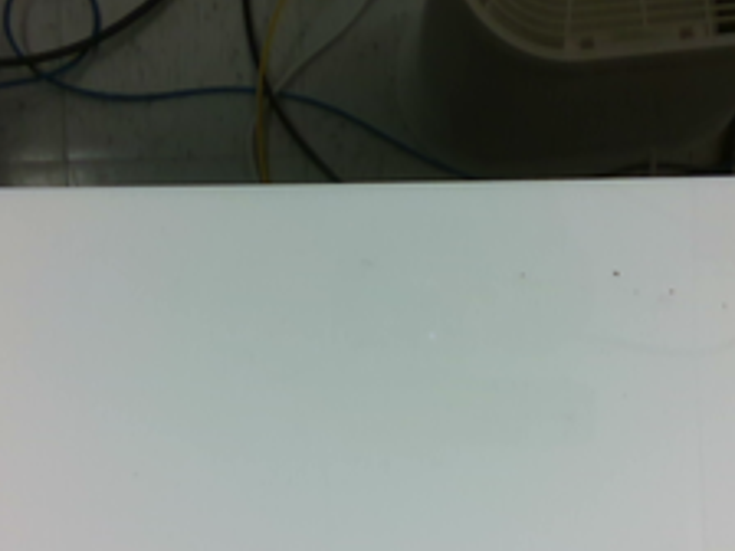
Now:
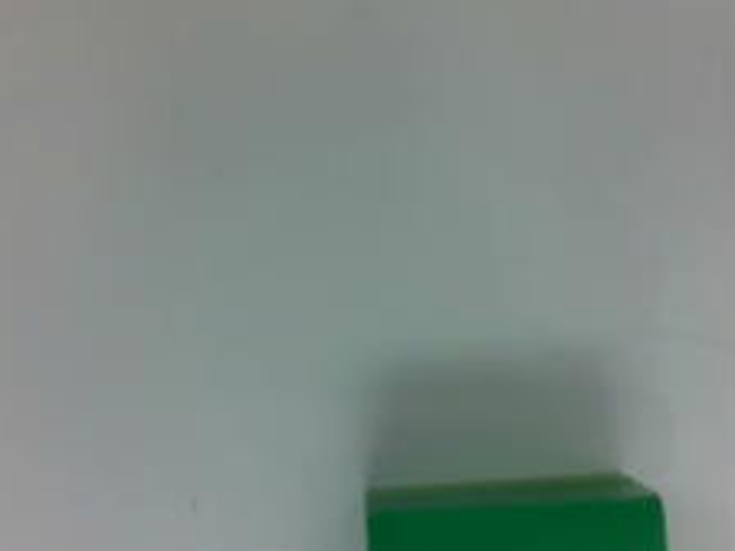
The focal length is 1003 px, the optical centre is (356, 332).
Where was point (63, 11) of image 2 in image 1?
[15, 348]
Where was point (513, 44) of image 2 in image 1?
[361, 375]
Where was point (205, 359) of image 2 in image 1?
out of view
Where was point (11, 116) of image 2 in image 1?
out of view
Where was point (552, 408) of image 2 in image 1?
out of view
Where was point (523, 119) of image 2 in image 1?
[368, 433]
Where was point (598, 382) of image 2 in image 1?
out of view
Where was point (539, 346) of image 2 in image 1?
out of view
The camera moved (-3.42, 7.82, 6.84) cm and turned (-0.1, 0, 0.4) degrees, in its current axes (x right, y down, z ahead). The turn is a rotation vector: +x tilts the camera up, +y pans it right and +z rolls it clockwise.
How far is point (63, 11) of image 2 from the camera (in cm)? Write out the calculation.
Same point in image 1: (15, 348)
Lens distortion: small
With the camera's turn undone = (15, 348) rotated by (0.1, 0, -0.4) degrees = (15, 349)
Disparity in y = 349 − 11 = 338 px
Pixels from centre = 349 − 332 = 17 px
Depth = (focal length × move down − pixels from centre × move ahead) ÷ disparity = (1003 × 7.82 − 17 × 6.84) ÷ 338 = (7843.46 − 116.28) ÷ 338 = 7727.18 ÷ 338 = 22.9 cm
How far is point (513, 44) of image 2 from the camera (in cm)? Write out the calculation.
Same point in image 1: (361, 375)
Lens distortion: small
With the camera's turn undone = (361, 375) rotated by (0.1, 0, -0.4) degrees = (361, 373)
Disparity in y = 373 − 44 = 329 px
Pixels from centre = 373 − 332 = 41 px
Depth = (focal length × move down − pixels from centre × move ahead) ÷ disparity = (1003 × 7.82 − 41 × 6.84) ÷ 329 = (7843.46 − 280.44) ÷ 329 = 7563.02 ÷ 329 = 23.0 cm
